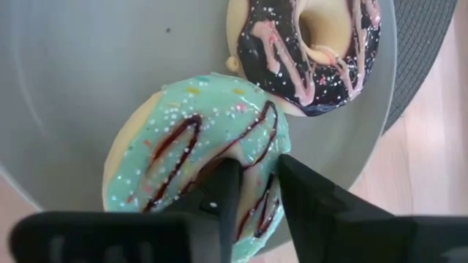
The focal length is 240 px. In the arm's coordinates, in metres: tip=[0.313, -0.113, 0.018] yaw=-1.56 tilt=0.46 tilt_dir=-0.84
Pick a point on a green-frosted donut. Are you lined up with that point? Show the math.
Green-frosted donut: pixel (198, 156)
Where the gripper would land: (256, 172)
Error right in the picture ≈ -0.030 m
Error up in the picture ≈ 0.011 m
Picture right, in the arm's axes = (cos(yaw), sin(yaw)) = (cos(-1.56), sin(-1.56)) = (0.011, -1.000)
Picture up, in the arm's axes = (-sin(yaw), cos(yaw)) = (1.000, 0.011)
Move = error right × picture right + error up × picture up = -0.030 × (0.011, -1.000) + 0.011 × (1.000, 0.011) = (0.011, 0.030) m
Target = tip + move = (0.313, -0.113) + (0.011, 0.030) = (0.324, -0.083) m
Distance to move = √(0.011² + 0.030²) = 0.032 m
Lined up (within 0.02 m)? 0.032 ≥ 0.02, so no
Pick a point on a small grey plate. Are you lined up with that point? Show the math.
Small grey plate: pixel (88, 81)
Where the gripper would land: (256, 172)
Error right in the picture ≈ -0.070 m
Error up in the picture ≈ 0.040 m
Picture right, in the arm's axes = (cos(yaw), sin(yaw)) = (cos(-1.56), sin(-1.56)) = (0.011, -1.000)
Picture up, in the arm's axes = (-sin(yaw), cos(yaw)) = (1.000, 0.011)
Move = error right × picture right + error up × picture up = -0.070 × (0.011, -1.000) + 0.040 × (1.000, 0.011) = (0.039, 0.070) m
Target = tip + move = (0.313, -0.113) + (0.039, 0.070) = (0.352, -0.043) m
Distance to move = √(0.039² + 0.070²) = 0.080 m
Lined up (within 0.02 m)? 0.080 ≥ 0.02, so no
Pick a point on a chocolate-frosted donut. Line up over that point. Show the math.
Chocolate-frosted donut: pixel (311, 54)
Where the gripper would land: (256, 172)
Error right in the picture ≈ 0.025 m
Error up in the picture ≈ 0.054 m
Picture right, in the arm's axes = (cos(yaw), sin(yaw)) = (cos(-1.56), sin(-1.56)) = (0.011, -1.000)
Picture up, in the arm's axes = (-sin(yaw), cos(yaw)) = (1.000, 0.011)
Move = error right × picture right + error up × picture up = 0.025 × (0.011, -1.000) + 0.054 × (1.000, 0.011) = (0.054, -0.024) m
Target = tip + move = (0.313, -0.113) + (0.054, -0.024) = (0.367, -0.137) m
Distance to move = √(0.054² + (-0.024)²) = 0.059 m
Lined up to begin with (within 0.02 m)? 0.059 ≥ 0.02, so no
